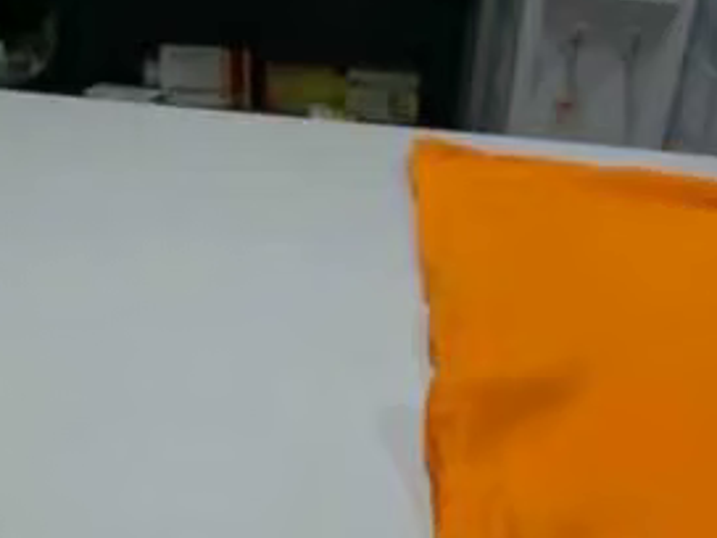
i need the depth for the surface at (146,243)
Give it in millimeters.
Approximately 506 millimeters

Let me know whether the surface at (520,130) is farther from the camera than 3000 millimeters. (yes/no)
No

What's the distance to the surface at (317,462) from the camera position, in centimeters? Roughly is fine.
Approximately 34 centimeters

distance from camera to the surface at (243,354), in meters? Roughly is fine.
Approximately 0.41 meters

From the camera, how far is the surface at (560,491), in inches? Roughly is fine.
Approximately 13 inches

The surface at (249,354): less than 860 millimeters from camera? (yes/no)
Yes

